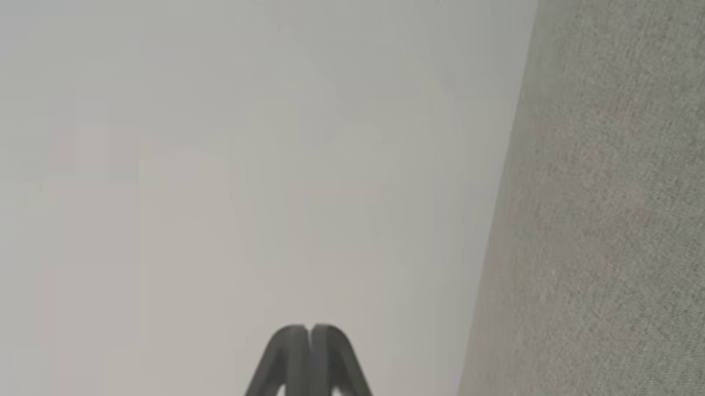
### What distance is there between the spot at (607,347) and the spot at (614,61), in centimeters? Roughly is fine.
Approximately 11 cm.

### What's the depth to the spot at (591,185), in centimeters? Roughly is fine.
Approximately 27 cm.

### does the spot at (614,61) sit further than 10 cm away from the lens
Yes.

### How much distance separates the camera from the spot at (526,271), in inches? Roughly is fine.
Approximately 13 in.

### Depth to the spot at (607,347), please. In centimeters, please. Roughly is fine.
Approximately 25 cm.

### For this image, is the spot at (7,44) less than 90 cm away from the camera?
Yes.

